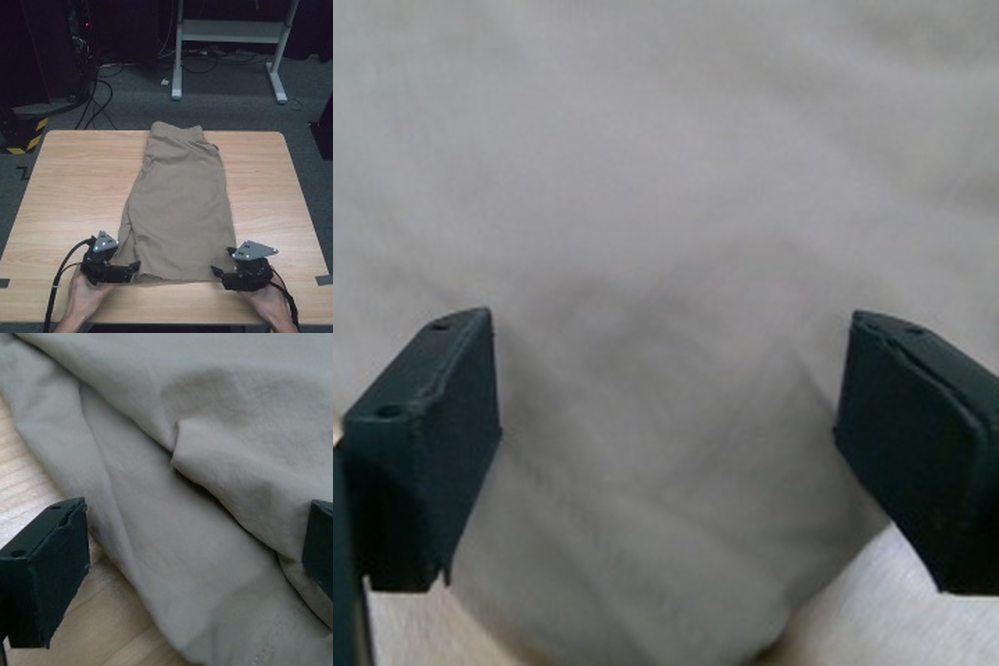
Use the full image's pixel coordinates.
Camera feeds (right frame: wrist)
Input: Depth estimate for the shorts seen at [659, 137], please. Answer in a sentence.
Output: The camera is 15.0 cm from the shorts seen at [659, 137].
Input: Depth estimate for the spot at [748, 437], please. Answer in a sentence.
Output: The camera is 10.4 cm from the spot at [748, 437].
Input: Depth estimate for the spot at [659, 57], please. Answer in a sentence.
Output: The camera is 16.6 cm from the spot at [659, 57].
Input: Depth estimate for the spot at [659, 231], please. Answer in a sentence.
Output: The camera is 13.0 cm from the spot at [659, 231].
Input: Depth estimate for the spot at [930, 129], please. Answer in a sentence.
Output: The camera is 15.7 cm from the spot at [930, 129].
